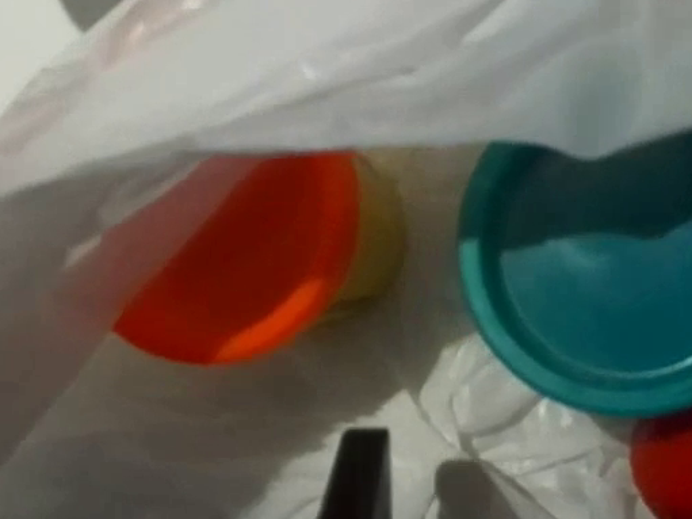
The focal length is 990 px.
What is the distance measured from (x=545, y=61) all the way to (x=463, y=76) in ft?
0.034

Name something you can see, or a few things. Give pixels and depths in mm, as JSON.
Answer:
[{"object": "orange-red-lidded tub", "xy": [252, 267], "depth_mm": 163}, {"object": "teal-lidded tub", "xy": [631, 281], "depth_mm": 146}]

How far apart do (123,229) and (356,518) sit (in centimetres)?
5.6

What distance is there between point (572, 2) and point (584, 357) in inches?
2.14

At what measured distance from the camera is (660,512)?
16.3 cm

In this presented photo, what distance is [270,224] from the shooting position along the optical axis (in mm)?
162

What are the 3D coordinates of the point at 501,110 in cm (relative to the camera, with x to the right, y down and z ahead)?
(2.0, -1.8, 12.4)

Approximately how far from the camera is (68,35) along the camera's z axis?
0.242 meters

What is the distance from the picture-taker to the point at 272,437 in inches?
8.41

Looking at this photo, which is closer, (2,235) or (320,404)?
(2,235)

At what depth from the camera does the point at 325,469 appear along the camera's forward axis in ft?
0.685

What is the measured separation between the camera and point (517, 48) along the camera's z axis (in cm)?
12.0

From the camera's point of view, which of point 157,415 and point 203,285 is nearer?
point 203,285

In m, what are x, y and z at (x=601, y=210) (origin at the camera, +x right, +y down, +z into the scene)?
(0.039, -0.007, 0.148)

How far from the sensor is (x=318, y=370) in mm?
211

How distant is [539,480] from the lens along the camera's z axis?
0.635ft

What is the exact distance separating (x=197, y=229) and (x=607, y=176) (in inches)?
2.49

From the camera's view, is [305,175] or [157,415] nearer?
[305,175]
